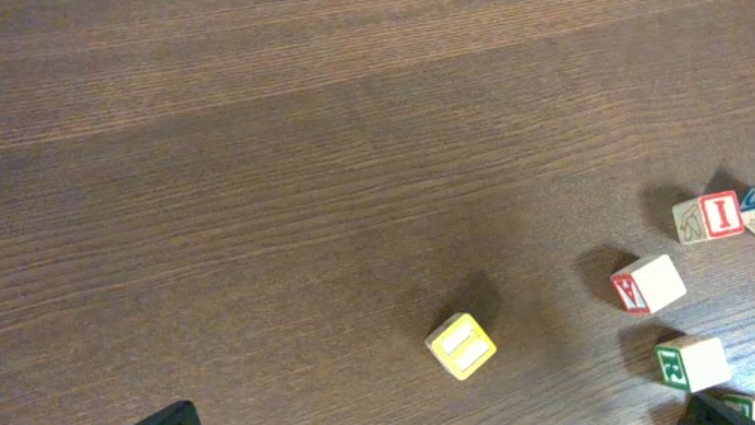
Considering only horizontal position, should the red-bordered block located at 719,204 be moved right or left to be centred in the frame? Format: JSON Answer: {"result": "left"}
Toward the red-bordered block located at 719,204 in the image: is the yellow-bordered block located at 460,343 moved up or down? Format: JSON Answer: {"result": "up"}
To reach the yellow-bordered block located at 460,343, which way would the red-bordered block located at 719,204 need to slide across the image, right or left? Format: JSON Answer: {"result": "left"}
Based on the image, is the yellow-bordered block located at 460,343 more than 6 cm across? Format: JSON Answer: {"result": false}
